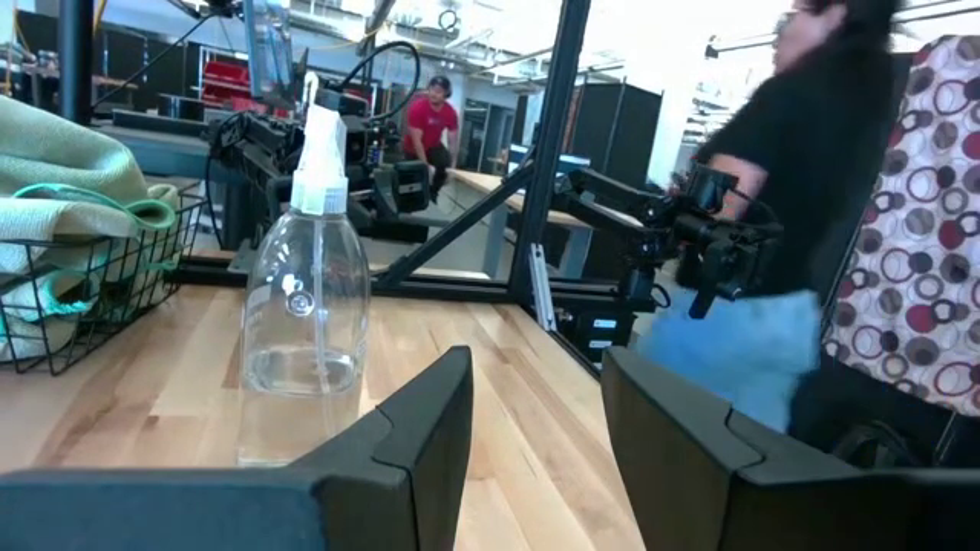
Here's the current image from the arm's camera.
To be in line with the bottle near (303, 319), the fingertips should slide 12.3 cm to the left.
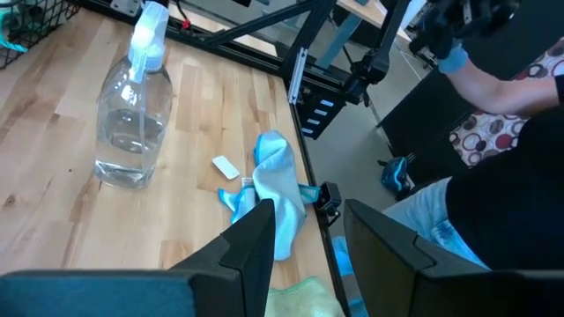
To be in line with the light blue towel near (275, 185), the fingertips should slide 2.7 cm to the left.
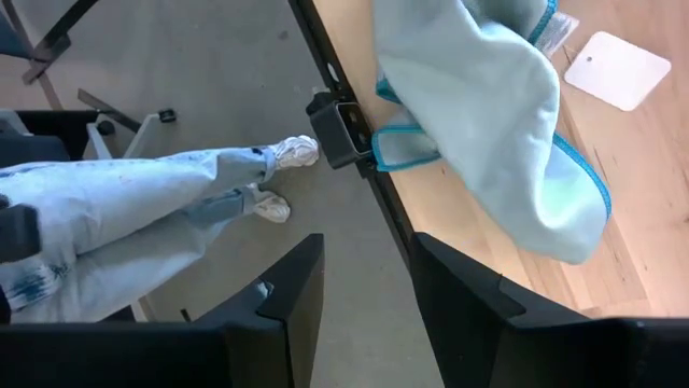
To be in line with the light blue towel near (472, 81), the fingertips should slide 7.5 cm to the right.
